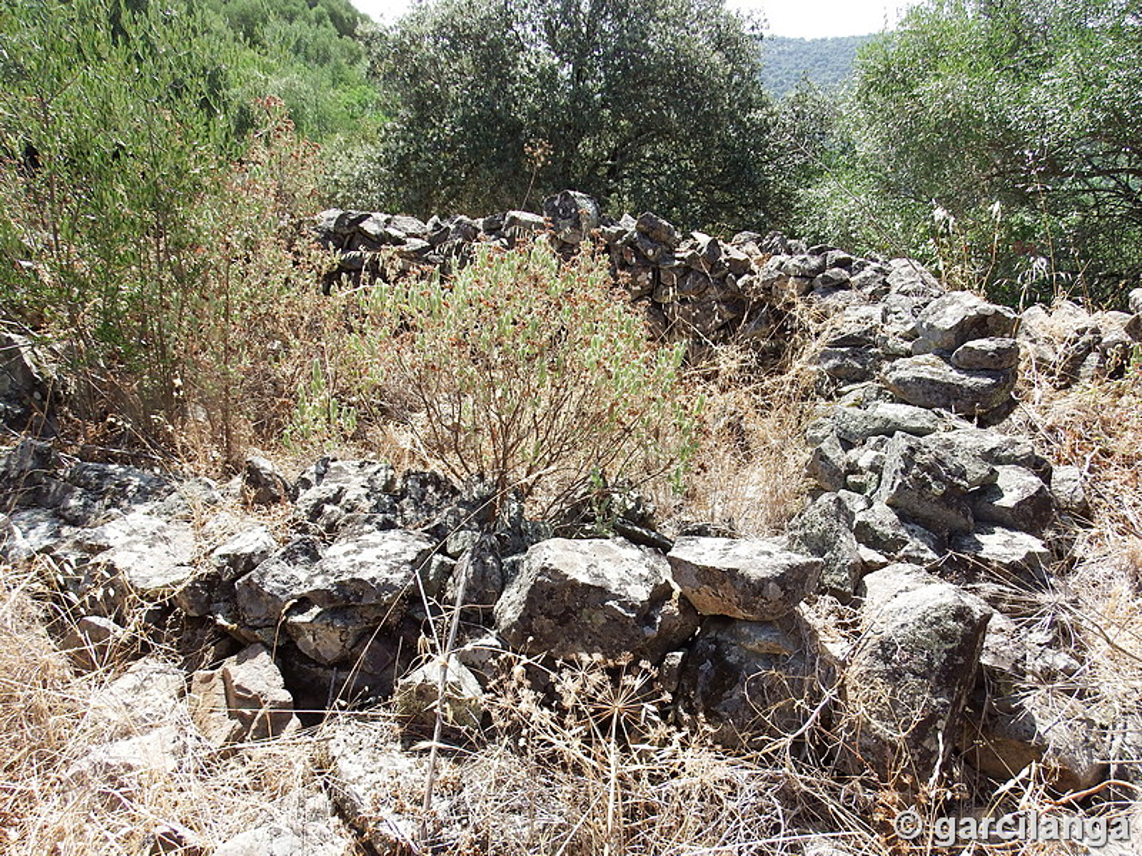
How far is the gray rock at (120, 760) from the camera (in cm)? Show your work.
Endpoints: (66, 776), (188, 746)
True size ≈ 35.4 cm
Size in the image = √((188 − 66)² + (776 − 746)²) = 126 px
Focal length ≈ 730 px
Distance = focal length × true size / size in the image = 730 × 35.4 / 126 = 205.1 cm
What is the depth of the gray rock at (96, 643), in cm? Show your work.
Endpoints: (113, 621), (71, 662)
True size ≈ 20.2 cm
Size in the image = √((113 − 71)² + (662 − 621)²) = 59 px
Distance = focal length × true size / size in the image = 730 × 20.2 / 59 = 249.9 cm
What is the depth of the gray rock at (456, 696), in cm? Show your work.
Endpoints: (393, 696), (483, 696)
True size ≈ 28.0 cm
Size in the image = 483 − 393 = 90 px
Distance = focal length × true size / size in the image = 730 × 28.0 / 90 = 227.1 cm
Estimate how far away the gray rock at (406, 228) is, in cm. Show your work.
Endpoints: (391, 217), (426, 234)
True size ≈ 38.3 cm
Size in the image = √((426 − 391)² + (234 − 217)²) = 39 px
Distance = focal length × true size / size in the image = 730 × 38.3 / 39 = 716.9 cm
